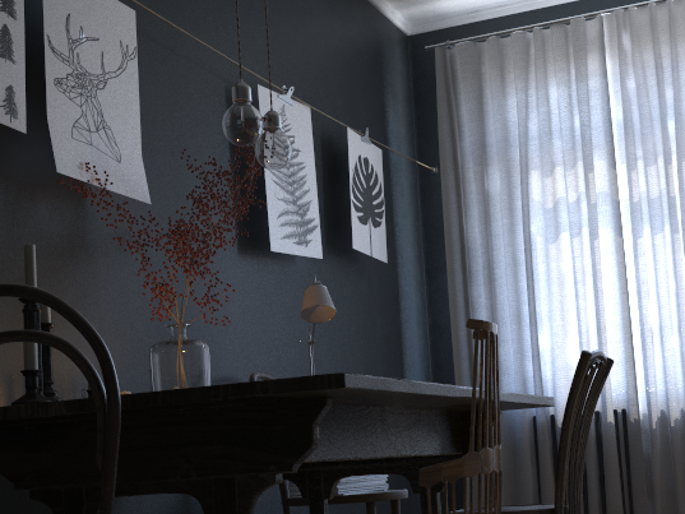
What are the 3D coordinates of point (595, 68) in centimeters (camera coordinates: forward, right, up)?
(588, 131, 98)

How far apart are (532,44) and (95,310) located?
10.9 ft

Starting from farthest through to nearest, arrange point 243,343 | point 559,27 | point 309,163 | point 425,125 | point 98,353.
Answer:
point 425,125 → point 559,27 → point 309,163 → point 243,343 → point 98,353

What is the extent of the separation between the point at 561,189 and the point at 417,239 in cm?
86

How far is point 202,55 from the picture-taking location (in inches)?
171

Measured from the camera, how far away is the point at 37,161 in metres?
3.39

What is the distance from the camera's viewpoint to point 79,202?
140 inches

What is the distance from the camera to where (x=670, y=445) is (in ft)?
17.7

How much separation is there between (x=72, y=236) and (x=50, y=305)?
1453mm

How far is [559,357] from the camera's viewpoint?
568 centimetres

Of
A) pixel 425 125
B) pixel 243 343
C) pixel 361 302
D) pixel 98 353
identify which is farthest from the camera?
pixel 425 125

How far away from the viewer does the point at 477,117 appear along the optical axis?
606cm

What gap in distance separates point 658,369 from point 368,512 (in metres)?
2.22

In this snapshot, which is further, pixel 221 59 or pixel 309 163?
pixel 309 163

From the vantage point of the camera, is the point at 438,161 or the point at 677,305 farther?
the point at 438,161

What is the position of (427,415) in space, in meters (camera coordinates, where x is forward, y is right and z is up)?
(3.20, 0.24, -0.45)

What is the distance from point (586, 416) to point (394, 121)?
3.30 metres

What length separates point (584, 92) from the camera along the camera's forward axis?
5817 mm

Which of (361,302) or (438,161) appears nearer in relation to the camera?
(361,302)

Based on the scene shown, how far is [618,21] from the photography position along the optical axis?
578 centimetres

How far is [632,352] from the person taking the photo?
18.1 feet

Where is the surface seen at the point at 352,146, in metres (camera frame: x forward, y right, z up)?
(5.28, 0.05, 0.51)

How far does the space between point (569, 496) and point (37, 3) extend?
2120 mm
